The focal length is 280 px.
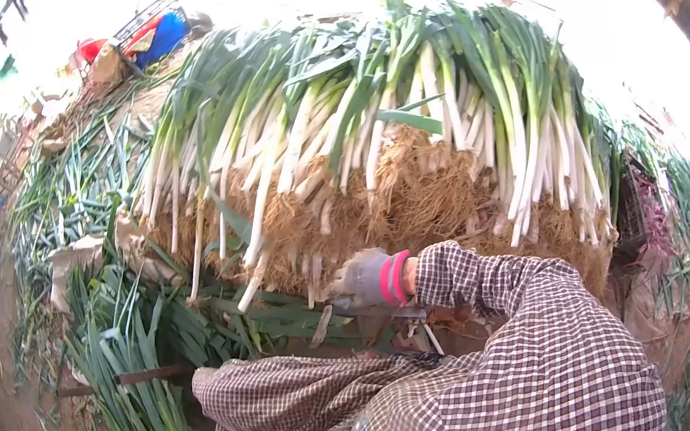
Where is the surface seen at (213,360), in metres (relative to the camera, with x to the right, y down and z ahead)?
(-0.419, 0.452, 0.736)

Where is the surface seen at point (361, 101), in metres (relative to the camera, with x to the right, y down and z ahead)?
(0.038, -0.269, 0.626)

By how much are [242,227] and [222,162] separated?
19.0cm

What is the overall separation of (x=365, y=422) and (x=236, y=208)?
53.0 centimetres

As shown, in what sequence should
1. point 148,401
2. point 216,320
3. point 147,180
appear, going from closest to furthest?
point 148,401 < point 147,180 < point 216,320

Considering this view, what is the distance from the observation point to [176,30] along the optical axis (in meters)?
1.33

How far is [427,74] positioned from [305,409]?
2.443ft

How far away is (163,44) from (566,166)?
2.14 metres

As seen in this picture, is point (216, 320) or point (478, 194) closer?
point (478, 194)

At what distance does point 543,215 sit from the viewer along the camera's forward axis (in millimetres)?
584

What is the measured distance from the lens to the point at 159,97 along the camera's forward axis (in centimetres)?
124.0

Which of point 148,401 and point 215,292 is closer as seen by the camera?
point 148,401

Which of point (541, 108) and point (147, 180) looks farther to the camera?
point (147, 180)

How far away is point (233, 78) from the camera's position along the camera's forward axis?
0.73 metres

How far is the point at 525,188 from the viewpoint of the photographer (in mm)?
552

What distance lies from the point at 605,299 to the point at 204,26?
9.130 ft

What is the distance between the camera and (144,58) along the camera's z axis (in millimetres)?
1271

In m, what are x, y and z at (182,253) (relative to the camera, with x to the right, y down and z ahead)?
(-0.466, 0.104, 0.710)

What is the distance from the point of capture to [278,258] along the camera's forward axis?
630 millimetres

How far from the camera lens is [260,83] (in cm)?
71.6

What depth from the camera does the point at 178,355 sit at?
737mm

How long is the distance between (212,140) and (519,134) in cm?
80.1

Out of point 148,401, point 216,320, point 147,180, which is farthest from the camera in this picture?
point 216,320
